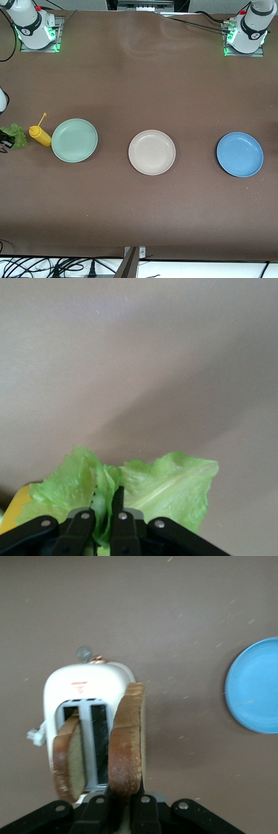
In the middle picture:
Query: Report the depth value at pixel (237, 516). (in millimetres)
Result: 313
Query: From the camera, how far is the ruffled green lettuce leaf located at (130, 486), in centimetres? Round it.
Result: 16
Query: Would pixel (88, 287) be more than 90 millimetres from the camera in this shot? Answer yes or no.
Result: yes
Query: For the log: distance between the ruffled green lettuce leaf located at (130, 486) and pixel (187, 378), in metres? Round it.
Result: 0.13
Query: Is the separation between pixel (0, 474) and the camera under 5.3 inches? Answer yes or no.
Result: no
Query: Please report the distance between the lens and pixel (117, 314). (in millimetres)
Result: 204
